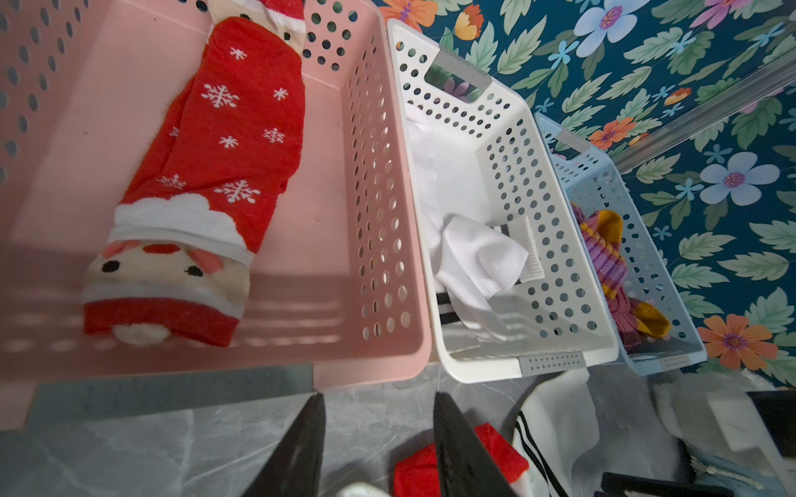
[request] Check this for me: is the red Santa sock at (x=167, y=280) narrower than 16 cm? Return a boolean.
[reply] True
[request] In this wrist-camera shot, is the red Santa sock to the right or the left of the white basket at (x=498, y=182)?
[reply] left
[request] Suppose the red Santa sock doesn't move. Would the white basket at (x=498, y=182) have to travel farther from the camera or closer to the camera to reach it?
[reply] closer
